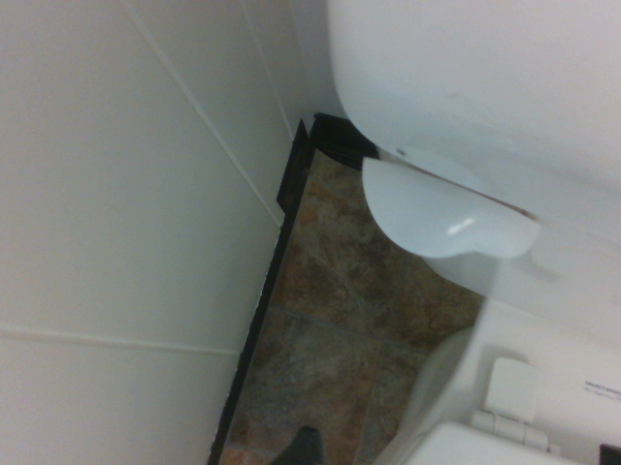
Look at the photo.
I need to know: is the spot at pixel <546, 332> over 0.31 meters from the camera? yes
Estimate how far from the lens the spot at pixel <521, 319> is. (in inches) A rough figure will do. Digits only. 17
